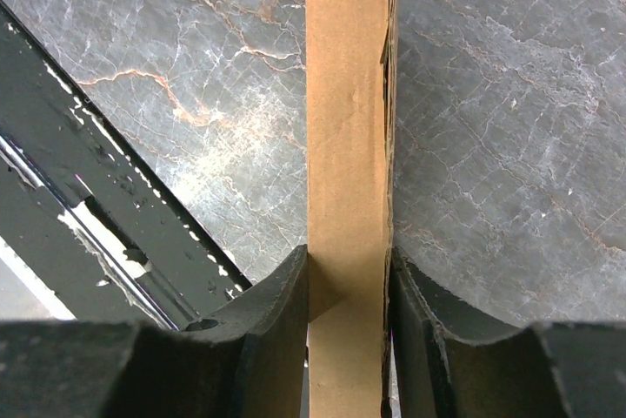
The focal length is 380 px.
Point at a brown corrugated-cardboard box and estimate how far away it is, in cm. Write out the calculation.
Pixel: (351, 30)
Edge pixels: (308, 209), (390, 209)
Span in the image = 390 - 308 = 82 px
Real span ≈ 3.0 cm
Distance from the camera = focal length · real span / span in the image = 380 · 3.0 / 82 = 13.9 cm
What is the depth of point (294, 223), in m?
0.271
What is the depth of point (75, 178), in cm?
27.5
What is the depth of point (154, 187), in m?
0.273
